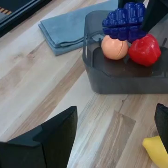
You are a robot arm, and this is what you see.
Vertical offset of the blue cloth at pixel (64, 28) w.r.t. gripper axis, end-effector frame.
From the hand camera's perspective, the blue cloth at pixel (64, 28) is offset from the gripper centerline by 2.4 inches up.
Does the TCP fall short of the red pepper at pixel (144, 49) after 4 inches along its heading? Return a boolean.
true
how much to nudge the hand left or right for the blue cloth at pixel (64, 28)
Centering the tool tip on the blue cloth at pixel (64, 28) calls for a sideways translation of 3.9 inches to the left.
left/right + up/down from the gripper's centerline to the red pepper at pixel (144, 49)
In the wrist camera view, aligning the jaws with the red pepper at pixel (144, 49) takes a move of 2.6 inches to the right and 0.9 inches up.
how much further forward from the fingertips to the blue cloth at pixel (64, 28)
Moving straight along its axis, the tool tip reaches the level of the blue cloth at pixel (64, 28) after 11.1 inches.
